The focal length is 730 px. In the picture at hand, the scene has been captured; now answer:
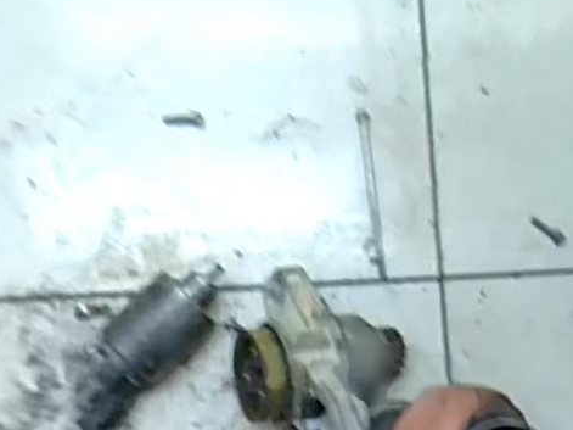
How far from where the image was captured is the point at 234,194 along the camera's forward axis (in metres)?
0.553

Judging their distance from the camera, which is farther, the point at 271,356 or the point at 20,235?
the point at 20,235

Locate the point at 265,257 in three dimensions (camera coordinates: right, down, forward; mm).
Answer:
(-15, 31, 539)

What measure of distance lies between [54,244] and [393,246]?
24.7 cm

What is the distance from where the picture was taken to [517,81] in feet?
1.834

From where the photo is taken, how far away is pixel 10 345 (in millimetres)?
531

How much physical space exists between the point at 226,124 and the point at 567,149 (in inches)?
10.20

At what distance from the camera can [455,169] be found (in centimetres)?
54.8

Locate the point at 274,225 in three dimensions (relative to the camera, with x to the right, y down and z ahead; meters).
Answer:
(-0.008, 0.008, 0.549)

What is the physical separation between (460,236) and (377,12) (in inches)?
7.29

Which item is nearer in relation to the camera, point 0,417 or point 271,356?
point 271,356

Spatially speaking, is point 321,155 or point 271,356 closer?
point 271,356

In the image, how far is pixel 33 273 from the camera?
539 millimetres

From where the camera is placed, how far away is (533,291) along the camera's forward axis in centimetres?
53.3

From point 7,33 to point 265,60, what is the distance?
192mm

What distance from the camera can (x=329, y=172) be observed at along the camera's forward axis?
1.819 ft

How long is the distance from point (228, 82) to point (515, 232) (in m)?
0.242

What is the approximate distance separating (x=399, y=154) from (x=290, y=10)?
138 millimetres

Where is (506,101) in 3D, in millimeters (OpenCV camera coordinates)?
(169, -87, 555)

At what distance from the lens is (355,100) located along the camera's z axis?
21.99 inches

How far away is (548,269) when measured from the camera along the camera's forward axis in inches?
21.04
